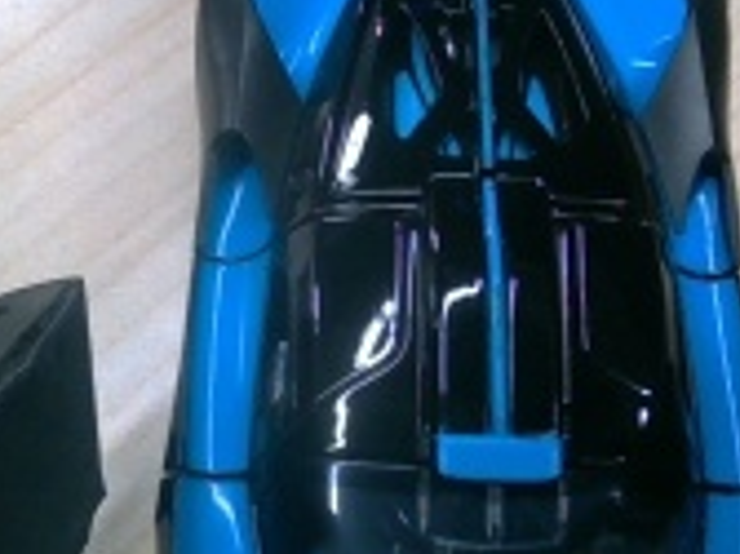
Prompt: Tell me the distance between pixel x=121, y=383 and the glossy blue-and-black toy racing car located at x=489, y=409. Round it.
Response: 6 cm or so.

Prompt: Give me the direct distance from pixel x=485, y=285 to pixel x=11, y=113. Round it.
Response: 9 cm or so.

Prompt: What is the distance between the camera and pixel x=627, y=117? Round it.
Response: It's roughly 10 cm from the lens.

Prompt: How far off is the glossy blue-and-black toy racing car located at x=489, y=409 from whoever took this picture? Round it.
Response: It's roughly 8 cm from the lens.

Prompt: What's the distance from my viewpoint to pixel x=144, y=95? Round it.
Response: Somewhere near 14 cm.

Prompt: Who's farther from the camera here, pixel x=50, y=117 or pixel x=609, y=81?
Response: Pixel x=50, y=117 is further away.

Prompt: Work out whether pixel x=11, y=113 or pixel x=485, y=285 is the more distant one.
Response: That would be pixel x=11, y=113.

